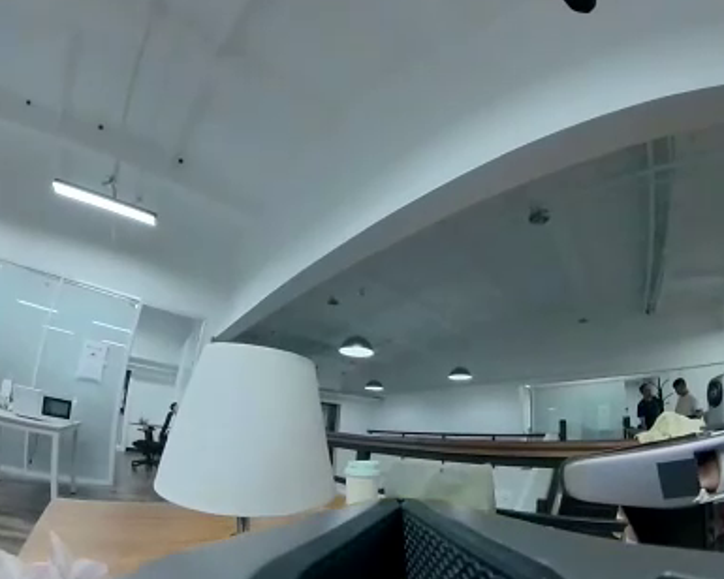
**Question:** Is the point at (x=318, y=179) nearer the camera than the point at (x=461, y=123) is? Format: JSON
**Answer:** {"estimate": false}

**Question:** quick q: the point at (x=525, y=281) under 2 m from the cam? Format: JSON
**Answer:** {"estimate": false}

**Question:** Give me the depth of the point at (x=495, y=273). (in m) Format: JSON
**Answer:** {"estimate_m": 3.55}

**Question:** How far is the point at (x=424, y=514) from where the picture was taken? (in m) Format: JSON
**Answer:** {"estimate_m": 0.07}

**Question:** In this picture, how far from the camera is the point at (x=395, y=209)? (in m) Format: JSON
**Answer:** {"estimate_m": 1.57}

